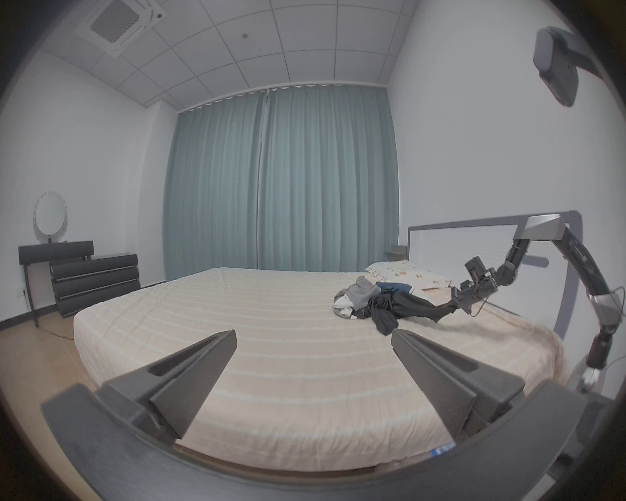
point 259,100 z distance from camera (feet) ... 6.1
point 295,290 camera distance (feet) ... 3.4
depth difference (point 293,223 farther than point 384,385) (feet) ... 5.4
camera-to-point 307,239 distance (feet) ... 6.4
